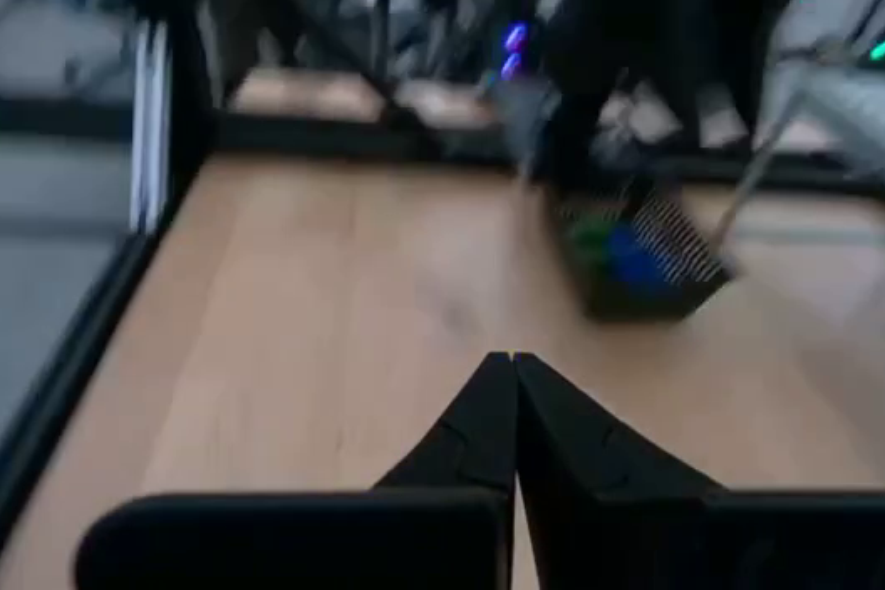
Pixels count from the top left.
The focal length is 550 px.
Set the gripper width for the black basket @ (619, 302): how wide is it?
Approximately 11.0 centimeters.
